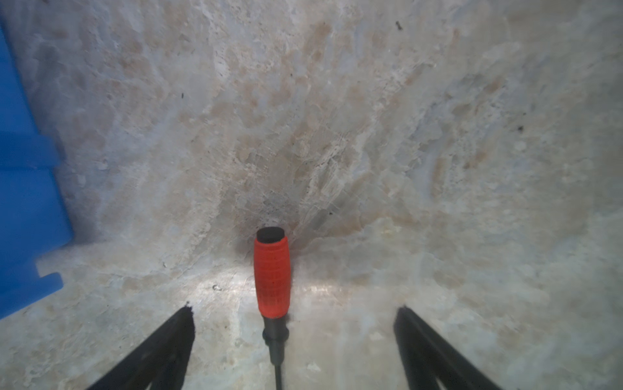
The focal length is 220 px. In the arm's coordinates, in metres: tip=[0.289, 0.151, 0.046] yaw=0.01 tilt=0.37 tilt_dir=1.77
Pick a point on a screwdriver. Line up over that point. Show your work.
Screwdriver: at (271, 252)
Spot straight below the gripper: (298, 279)
Error right in the picture ≈ -0.013 m
Error up in the picture ≈ 0.022 m
Picture right, in the arm's axes = (cos(yaw), sin(yaw)) = (cos(0.01), sin(0.01)) = (1.000, 0.010)
Picture up, in the arm's axes = (-sin(yaw), cos(yaw)) = (-0.010, 1.000)
Move = error right * picture right + error up * picture up = -0.013 * (1.000, 0.010) + 0.022 * (-0.010, 1.000) = (-0.013, 0.022) m
Target = tip + move = (0.289, 0.151) + (-0.013, 0.022) = (0.276, 0.173) m
Length of the move = sqrt((-0.013)^2 + 0.022^2) = 0.026 m
Already lined up (within 0.02 m)? 0.026 >= 0.02, so no
